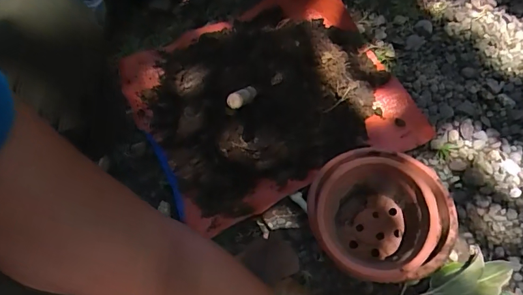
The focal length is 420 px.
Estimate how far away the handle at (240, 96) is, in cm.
64.8
